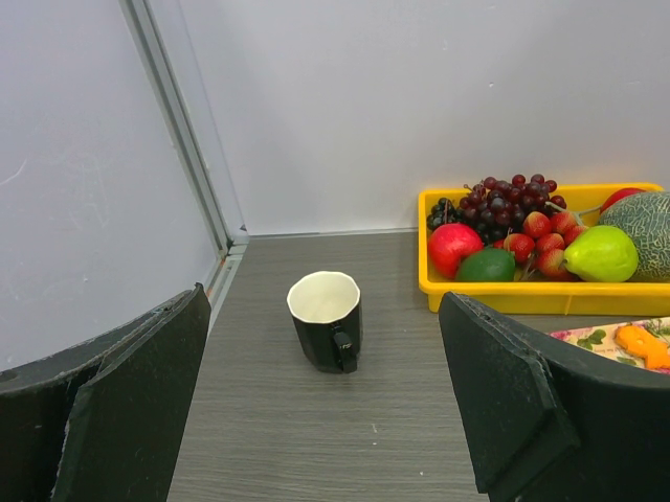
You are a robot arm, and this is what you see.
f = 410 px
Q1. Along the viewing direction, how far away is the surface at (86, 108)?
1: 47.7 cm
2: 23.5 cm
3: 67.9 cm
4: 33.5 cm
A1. 1: 47.7 cm

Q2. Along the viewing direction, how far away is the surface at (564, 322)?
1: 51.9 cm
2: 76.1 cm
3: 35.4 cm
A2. 1: 51.9 cm

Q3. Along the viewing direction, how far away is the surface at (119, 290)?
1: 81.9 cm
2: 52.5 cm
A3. 2: 52.5 cm

